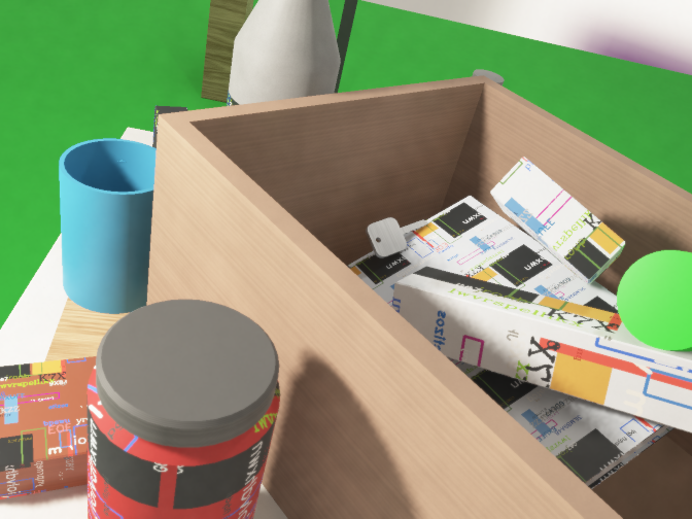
For the mug at (106, 223) and the box at (33, 427), which is farther from the camera? Answer: mug
Depth check: which is nearer the camera, the point at (261, 341) or the point at (340, 500)? Answer: point at (261, 341)
Checking: how far is the box at (33, 427) from the point at (70, 423) in inches? Number only. Answer: 0.7
